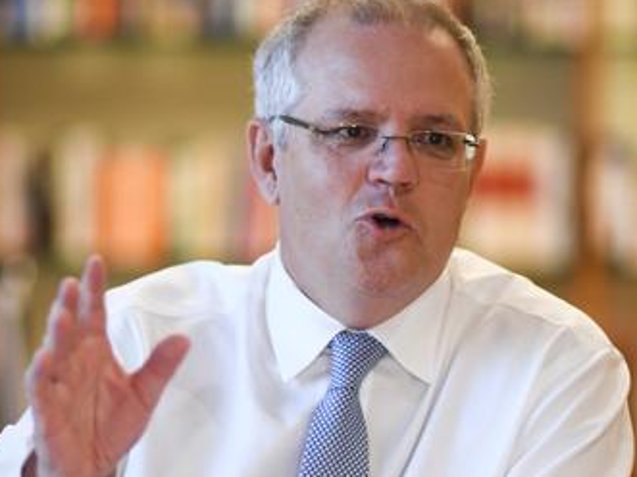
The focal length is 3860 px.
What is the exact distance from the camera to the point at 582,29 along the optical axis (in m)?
9.05

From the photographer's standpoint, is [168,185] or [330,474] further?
[168,185]

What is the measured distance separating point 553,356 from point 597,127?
515 cm

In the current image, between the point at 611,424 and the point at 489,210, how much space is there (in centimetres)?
522

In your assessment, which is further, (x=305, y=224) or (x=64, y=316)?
(x=305, y=224)

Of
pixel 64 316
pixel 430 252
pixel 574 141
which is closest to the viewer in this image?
pixel 64 316

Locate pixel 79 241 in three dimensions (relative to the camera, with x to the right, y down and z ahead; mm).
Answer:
(-563, 7, 9100)

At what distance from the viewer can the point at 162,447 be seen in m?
3.94

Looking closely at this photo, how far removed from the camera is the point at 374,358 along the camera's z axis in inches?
157

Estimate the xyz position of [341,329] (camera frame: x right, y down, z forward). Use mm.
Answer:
(24, 94, 3988)

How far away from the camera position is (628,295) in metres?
9.47

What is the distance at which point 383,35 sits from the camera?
379 cm

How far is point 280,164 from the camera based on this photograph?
402cm

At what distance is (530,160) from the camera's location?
9.07 meters

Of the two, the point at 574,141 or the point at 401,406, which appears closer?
the point at 401,406

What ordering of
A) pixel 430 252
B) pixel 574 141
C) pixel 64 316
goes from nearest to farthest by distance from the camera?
1. pixel 64 316
2. pixel 430 252
3. pixel 574 141

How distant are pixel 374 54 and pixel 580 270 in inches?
207

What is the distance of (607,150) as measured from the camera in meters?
9.04

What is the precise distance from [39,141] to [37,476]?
5.96m

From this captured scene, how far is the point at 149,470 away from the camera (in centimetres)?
391

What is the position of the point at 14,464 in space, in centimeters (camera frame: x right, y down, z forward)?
(-29, 21, 365)

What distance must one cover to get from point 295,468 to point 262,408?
9 cm

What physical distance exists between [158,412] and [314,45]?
1.37ft
